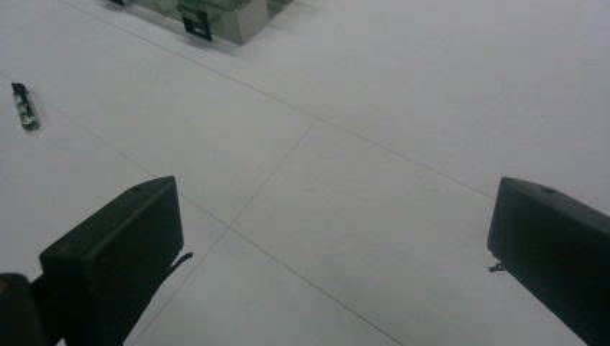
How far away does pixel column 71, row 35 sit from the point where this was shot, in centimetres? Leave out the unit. 28
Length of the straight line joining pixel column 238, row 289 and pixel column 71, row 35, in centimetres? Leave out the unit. 29
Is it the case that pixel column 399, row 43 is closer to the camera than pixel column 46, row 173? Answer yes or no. no
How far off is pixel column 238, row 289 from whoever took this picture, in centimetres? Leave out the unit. 16
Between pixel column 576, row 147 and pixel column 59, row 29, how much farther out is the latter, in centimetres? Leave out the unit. 10
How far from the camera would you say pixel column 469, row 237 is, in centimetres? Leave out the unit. 16
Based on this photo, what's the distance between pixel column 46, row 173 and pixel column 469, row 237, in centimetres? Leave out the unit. 26
